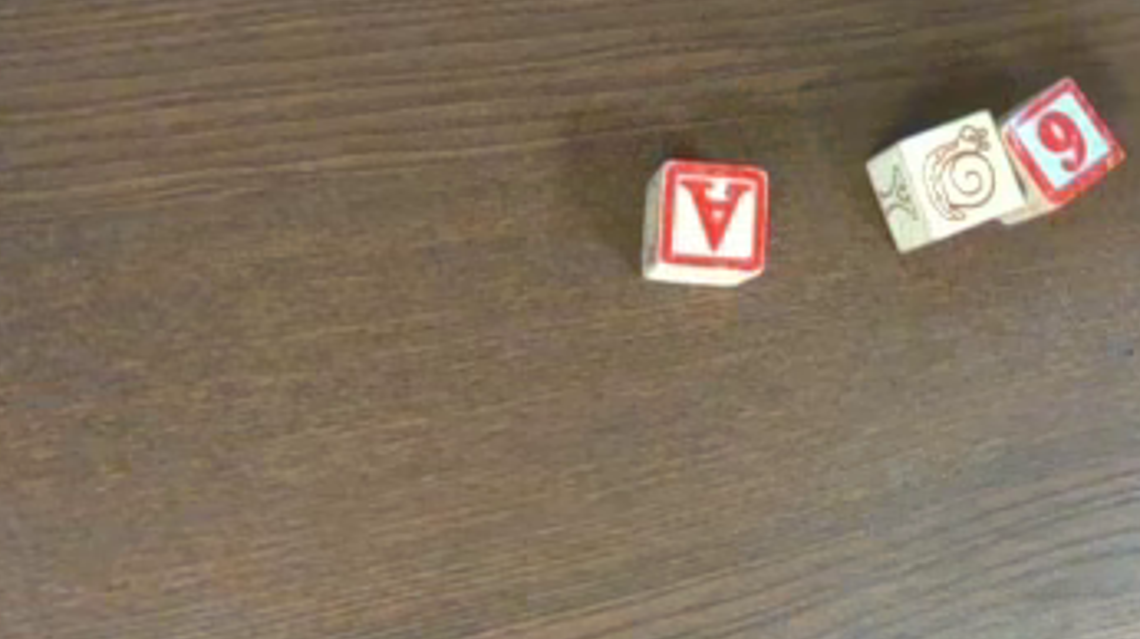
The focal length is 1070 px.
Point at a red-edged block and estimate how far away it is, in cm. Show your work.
Location: (710, 199)
Opposite edges: (648, 220), (766, 228)
Span in pixels = √((766 - 648)² + (228 - 220)²) = 118 px
Real span ≈ 3.3 cm
Depth = focal length · real span / span in pixels = 1070 · 3.3 / 118 = 29.9 cm
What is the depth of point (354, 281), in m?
0.31
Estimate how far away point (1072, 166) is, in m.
0.31
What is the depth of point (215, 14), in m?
0.31
